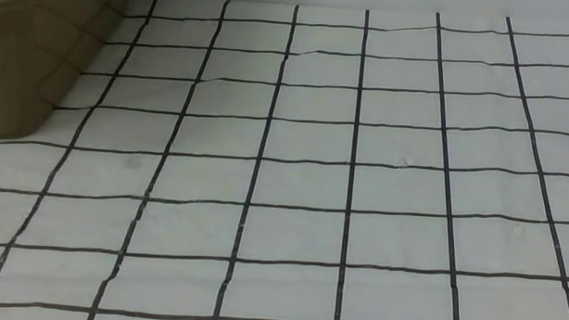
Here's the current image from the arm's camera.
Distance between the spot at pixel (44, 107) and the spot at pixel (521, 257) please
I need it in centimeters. 25.6 centimeters
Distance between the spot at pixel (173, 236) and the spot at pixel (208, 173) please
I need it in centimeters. 5.2 centimeters
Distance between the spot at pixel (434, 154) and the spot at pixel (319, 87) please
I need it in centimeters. 9.3 centimeters
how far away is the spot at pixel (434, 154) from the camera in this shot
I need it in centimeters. 43.1 centimeters
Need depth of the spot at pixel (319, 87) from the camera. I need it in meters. 0.493 meters
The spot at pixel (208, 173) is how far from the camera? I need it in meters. 0.421 meters
